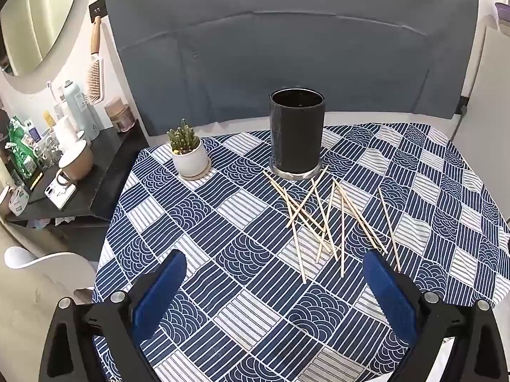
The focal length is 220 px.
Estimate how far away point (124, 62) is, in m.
0.425
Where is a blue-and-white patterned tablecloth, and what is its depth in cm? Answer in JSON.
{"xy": [239, 314], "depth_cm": 28.1}
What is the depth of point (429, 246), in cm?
32.8
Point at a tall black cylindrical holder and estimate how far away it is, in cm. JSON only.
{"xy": [296, 131], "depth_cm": 37.9}
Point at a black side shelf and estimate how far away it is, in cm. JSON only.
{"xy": [97, 186], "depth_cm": 38.5}
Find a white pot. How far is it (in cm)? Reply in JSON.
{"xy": [190, 156], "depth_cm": 42.6}
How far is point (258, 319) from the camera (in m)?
0.277
